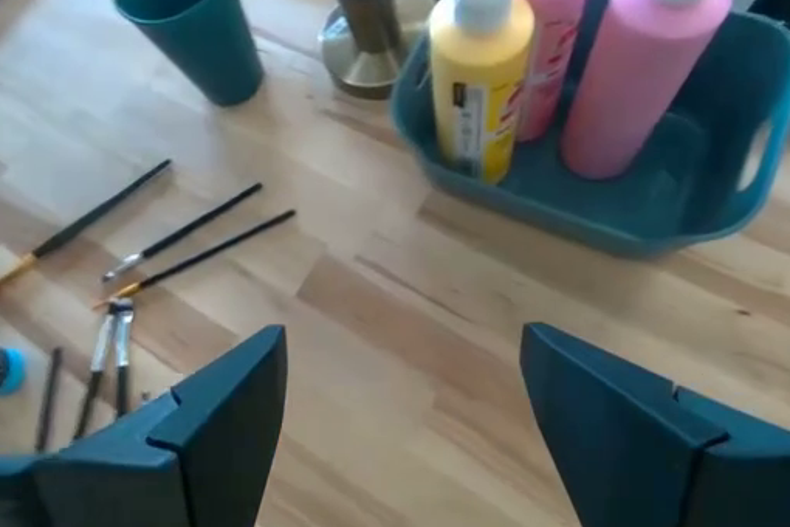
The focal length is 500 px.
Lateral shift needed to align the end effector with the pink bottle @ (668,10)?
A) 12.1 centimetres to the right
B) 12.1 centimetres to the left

A

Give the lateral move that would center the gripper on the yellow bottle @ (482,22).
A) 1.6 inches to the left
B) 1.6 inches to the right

B

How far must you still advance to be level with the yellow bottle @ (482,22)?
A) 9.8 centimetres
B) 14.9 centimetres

B

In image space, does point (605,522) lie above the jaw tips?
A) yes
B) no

B

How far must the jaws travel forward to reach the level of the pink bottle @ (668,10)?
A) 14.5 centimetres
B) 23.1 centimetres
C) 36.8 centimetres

A

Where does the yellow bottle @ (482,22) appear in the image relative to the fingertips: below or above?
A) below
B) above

B

